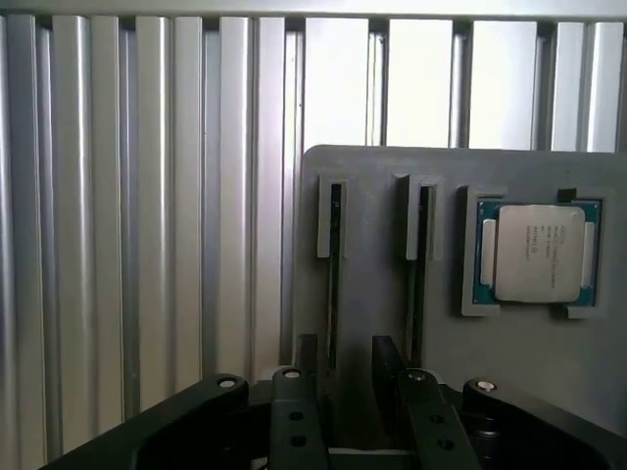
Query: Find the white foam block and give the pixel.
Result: There isn't a white foam block in this view.
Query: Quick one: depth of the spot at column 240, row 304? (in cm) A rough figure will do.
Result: 19 centimeters
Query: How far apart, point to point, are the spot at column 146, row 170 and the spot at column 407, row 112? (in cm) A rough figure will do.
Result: 13 centimeters
